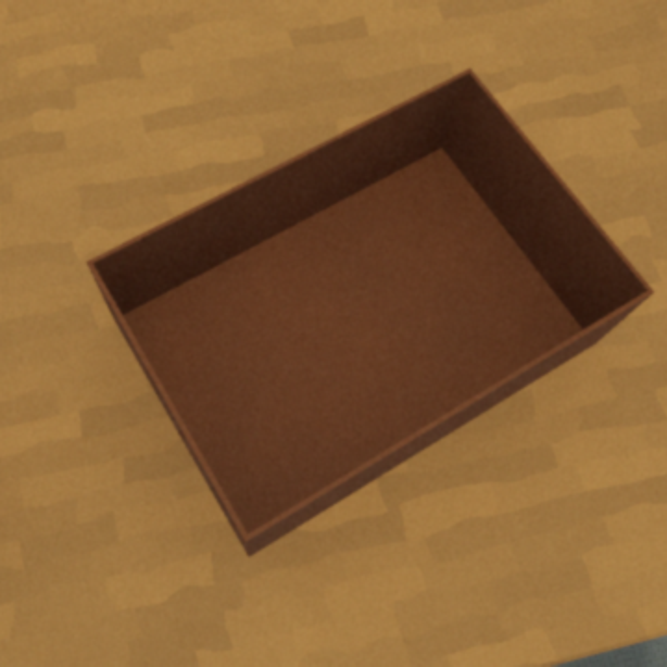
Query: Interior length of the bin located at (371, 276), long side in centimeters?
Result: 19.6
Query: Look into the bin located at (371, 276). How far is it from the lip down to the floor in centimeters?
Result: 6.2
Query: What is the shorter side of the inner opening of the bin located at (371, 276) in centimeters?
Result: 13.0
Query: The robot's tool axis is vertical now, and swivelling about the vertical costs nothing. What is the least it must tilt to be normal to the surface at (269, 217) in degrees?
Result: 90
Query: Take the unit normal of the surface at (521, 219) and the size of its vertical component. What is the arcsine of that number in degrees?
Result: 0
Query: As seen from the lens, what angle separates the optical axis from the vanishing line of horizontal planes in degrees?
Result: 69
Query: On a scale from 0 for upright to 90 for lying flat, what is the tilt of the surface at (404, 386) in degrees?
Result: 90
